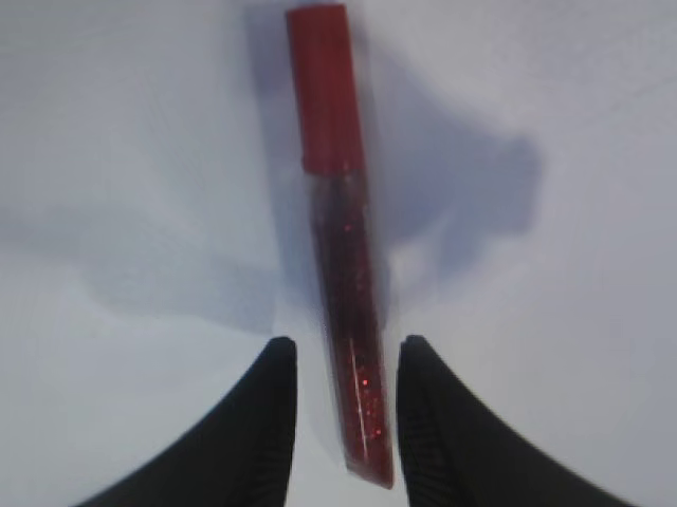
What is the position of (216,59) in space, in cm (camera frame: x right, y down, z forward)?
(-2.6, -3.8, 11.1)

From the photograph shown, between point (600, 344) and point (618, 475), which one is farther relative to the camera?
point (618, 475)

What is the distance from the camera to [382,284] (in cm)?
13.6

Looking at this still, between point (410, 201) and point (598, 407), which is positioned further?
point (598, 407)

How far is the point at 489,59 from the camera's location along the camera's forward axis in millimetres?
112

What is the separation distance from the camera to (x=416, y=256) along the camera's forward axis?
13.2 centimetres

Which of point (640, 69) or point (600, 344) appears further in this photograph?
point (600, 344)

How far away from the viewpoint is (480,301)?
13.9 centimetres

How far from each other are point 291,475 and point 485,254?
9.4cm

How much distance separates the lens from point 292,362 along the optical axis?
10.5cm

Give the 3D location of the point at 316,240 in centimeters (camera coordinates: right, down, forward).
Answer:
(-0.5, 0.1, 12.8)

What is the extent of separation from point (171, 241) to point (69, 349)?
1.78 inches

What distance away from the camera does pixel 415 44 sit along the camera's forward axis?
111 mm

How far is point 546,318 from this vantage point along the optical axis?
0.141 m

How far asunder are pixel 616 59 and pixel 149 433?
0.517 feet

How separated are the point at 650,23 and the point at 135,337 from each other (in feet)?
0.471

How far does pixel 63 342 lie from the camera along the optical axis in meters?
0.142
